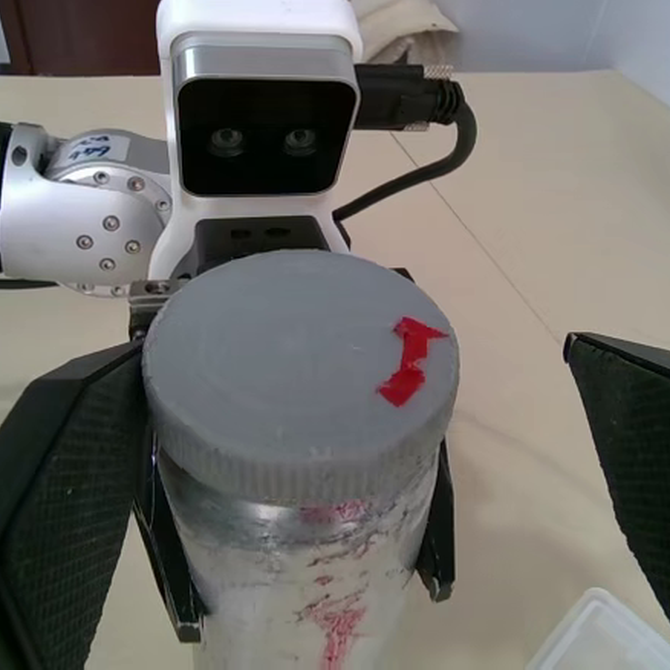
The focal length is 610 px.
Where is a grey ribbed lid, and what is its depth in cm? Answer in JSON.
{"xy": [269, 357], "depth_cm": 8.6}
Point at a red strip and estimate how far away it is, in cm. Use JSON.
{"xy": [406, 383], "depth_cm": 8.3}
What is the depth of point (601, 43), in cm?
83.5
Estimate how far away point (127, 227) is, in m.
0.207
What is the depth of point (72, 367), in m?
0.081
